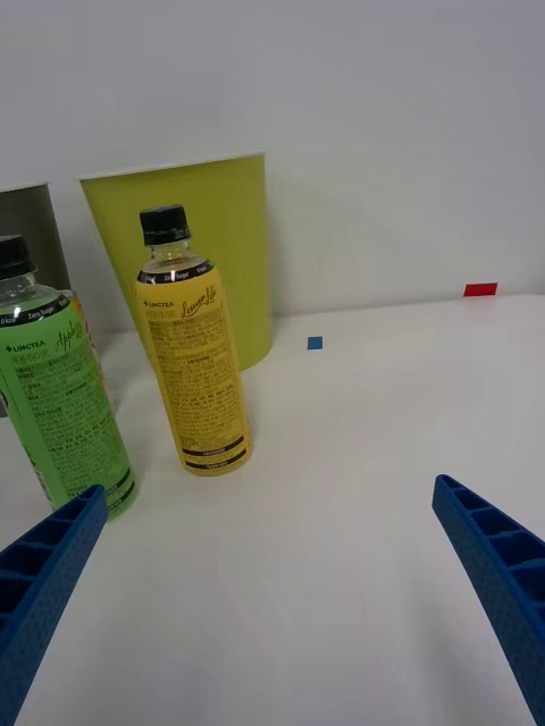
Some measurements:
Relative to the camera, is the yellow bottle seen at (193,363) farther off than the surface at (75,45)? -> no
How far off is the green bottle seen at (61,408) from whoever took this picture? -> 11.1 in
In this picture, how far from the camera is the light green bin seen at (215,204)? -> 16.6 in
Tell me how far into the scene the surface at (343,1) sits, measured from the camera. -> 19.1 in
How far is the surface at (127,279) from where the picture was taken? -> 18.5 in
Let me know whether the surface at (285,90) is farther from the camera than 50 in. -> no
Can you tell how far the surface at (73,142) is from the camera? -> 22.3 in
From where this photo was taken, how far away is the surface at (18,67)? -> 20.7 in
